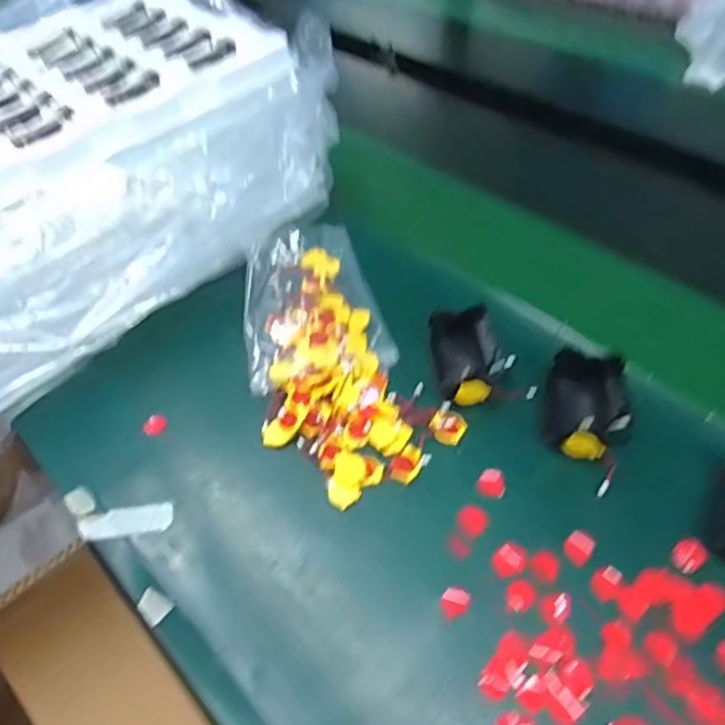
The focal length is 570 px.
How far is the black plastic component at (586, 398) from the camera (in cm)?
40.1
